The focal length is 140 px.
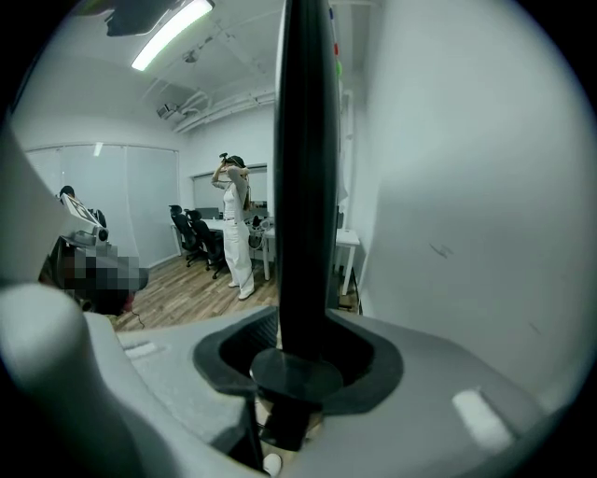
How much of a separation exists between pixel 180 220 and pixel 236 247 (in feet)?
4.804

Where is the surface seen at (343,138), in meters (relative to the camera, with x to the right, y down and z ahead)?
(0.773, -1.738, 2.112)

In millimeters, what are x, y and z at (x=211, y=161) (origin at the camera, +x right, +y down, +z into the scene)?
(-2111, -1835, 2801)

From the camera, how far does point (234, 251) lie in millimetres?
2008

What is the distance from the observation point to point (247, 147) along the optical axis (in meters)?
2.567

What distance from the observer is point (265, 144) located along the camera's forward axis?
97.74 inches

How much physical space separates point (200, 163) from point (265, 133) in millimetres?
1879

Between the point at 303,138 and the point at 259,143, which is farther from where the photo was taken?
the point at 259,143

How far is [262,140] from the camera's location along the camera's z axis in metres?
2.468

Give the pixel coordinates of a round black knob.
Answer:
[294, 372]

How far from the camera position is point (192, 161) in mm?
2880

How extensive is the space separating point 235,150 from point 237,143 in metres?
0.169

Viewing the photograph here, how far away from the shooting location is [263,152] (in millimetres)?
2543

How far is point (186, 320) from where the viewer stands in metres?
1.586

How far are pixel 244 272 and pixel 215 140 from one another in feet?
10.138

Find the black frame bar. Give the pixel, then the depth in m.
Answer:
[303, 139], 0.059 m

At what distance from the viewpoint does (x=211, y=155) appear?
275.6 cm
